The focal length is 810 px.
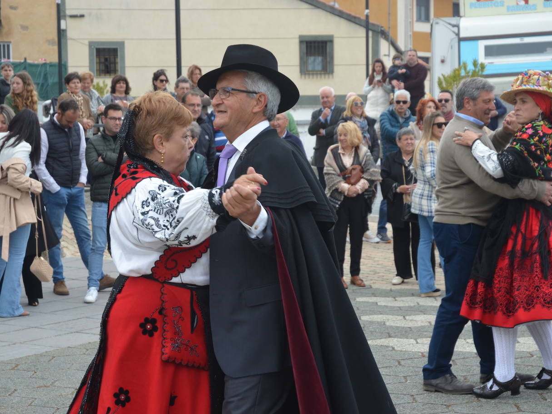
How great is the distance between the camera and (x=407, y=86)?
1713 centimetres

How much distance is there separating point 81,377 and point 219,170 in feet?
9.19

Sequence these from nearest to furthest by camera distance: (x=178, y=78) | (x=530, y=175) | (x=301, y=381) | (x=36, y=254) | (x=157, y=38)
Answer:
(x=301, y=381)
(x=530, y=175)
(x=36, y=254)
(x=178, y=78)
(x=157, y=38)

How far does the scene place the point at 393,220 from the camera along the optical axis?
9707 mm

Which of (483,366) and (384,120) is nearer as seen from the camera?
(483,366)

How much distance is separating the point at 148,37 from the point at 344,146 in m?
24.9

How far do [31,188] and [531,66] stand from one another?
10893 mm

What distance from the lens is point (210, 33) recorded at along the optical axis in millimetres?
33463

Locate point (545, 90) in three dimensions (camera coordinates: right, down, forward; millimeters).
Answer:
(1699, -736, 5083)

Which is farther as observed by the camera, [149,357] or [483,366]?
[483,366]

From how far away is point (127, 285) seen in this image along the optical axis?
129 inches

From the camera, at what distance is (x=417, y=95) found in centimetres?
1730

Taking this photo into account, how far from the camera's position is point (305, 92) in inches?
1357

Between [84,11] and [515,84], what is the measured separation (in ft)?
99.3

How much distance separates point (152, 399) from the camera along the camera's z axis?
10.3ft

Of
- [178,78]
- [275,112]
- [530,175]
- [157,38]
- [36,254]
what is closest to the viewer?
[275,112]

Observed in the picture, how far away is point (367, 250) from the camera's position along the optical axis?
12.5 m

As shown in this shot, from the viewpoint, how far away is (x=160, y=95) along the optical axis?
132 inches

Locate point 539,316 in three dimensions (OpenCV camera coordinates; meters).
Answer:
(1.61, 0.67, 4.93)

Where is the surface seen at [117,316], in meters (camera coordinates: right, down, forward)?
(-0.63, 0.44, 3.23)

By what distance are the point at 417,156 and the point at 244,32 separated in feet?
85.1

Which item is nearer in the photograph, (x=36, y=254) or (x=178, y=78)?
(x=36, y=254)

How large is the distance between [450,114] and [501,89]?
317 cm
